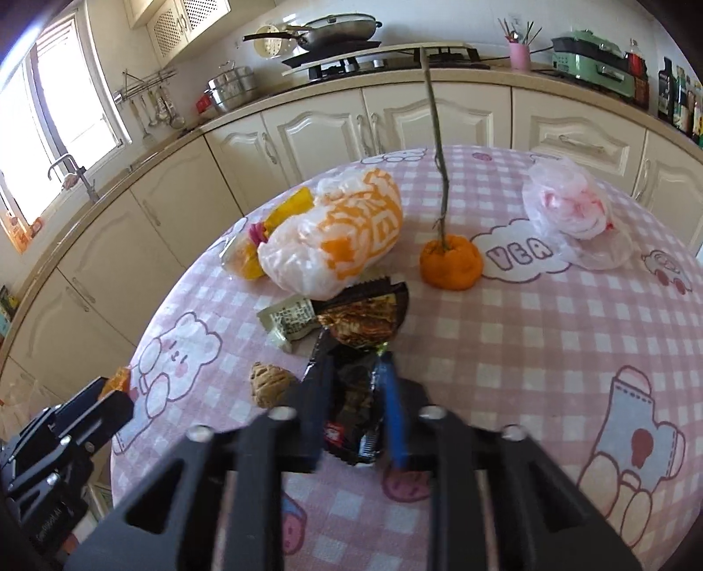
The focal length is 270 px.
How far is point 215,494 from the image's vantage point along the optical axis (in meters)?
0.050

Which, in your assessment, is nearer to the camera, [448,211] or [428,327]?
[428,327]

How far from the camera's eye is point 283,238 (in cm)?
12.1

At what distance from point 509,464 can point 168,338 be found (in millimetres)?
222

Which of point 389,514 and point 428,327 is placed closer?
point 389,514

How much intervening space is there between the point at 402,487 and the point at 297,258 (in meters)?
0.106

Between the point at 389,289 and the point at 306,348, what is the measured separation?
0.056 m

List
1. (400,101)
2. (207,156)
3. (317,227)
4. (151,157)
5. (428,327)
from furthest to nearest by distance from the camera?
1. (207,156)
2. (151,157)
3. (400,101)
4. (428,327)
5. (317,227)

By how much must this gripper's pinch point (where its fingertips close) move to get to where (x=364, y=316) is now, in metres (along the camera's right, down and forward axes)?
(0.004, -0.026, 0.001)

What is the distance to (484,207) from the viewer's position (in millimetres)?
192

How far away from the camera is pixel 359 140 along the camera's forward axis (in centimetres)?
72.8

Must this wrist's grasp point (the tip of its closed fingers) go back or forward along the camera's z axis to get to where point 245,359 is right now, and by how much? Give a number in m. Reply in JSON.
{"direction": "forward", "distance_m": 0.020}

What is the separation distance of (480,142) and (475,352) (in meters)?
0.675

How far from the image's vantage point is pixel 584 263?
5.14 inches

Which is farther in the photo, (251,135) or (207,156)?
(207,156)

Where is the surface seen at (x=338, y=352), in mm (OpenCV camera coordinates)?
(-7, 27, 123)

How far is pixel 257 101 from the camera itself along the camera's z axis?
75.1 cm

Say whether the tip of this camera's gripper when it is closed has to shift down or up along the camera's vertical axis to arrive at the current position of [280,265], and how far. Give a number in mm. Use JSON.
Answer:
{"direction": "up", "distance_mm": 49}

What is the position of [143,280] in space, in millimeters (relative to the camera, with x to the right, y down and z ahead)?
(-865, -56, 868)

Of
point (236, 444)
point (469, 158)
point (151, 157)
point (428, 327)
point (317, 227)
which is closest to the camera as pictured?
point (236, 444)

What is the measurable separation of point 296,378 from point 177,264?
1172mm

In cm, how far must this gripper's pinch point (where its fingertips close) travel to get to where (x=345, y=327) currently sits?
2.1

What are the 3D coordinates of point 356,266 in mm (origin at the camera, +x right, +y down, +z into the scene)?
(1, -11, 112)

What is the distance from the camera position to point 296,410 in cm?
7.8

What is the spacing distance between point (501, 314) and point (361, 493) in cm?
11.3

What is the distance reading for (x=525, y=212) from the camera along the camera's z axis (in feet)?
0.584

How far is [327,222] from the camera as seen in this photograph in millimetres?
112
